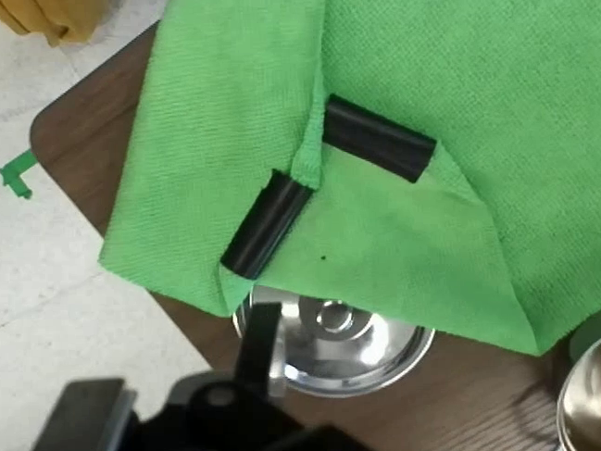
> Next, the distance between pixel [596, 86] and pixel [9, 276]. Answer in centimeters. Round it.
112
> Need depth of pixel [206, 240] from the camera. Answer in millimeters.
318
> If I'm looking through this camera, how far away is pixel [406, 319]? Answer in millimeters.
318
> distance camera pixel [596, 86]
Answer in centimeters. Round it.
28
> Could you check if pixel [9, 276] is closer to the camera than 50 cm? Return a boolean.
False
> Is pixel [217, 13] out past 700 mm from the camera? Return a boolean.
False
